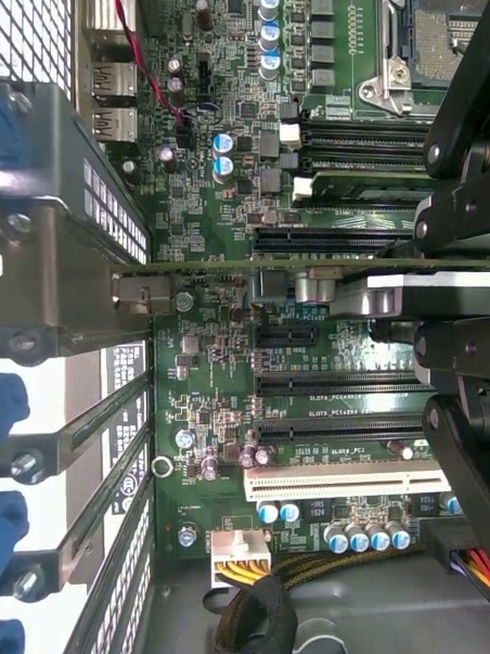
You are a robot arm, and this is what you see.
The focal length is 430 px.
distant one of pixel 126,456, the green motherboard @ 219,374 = The green motherboard @ 219,374
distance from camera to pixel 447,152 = 93 mm
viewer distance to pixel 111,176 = 113 mm
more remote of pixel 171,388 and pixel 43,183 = Pixel 171,388
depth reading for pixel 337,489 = 173 mm
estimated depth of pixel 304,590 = 172 mm
